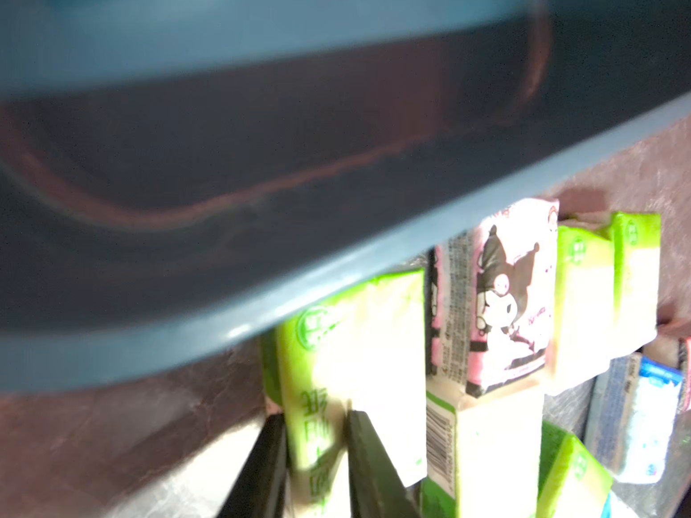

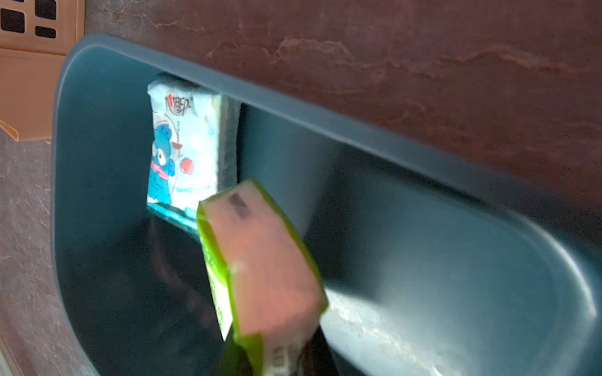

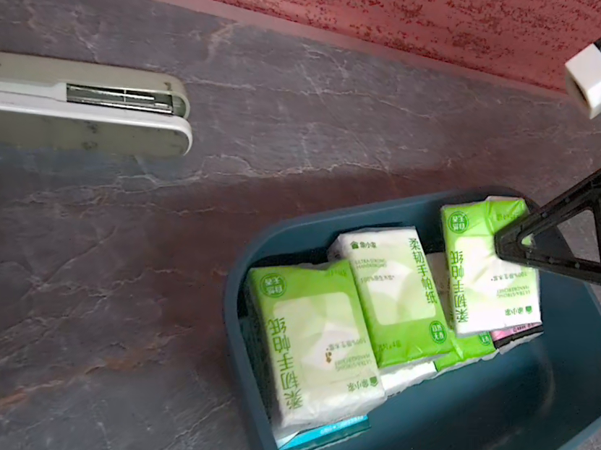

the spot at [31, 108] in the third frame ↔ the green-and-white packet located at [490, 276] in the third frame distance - 0.26 m
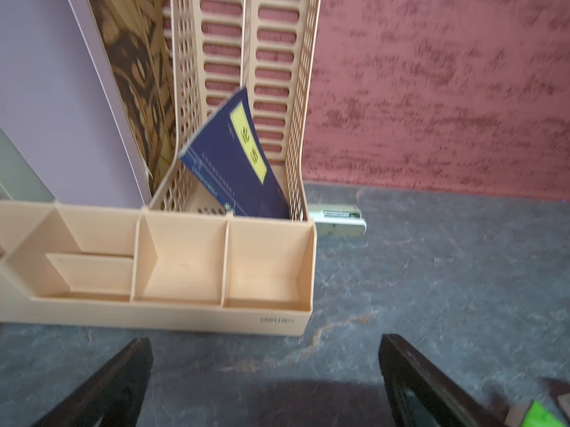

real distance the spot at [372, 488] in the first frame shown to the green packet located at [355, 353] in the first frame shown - 0.03 m
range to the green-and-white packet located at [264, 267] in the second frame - 0.08 m
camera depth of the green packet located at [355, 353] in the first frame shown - 0.09 m
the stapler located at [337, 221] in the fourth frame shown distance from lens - 0.35 m
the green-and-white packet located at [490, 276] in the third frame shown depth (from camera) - 0.28 m
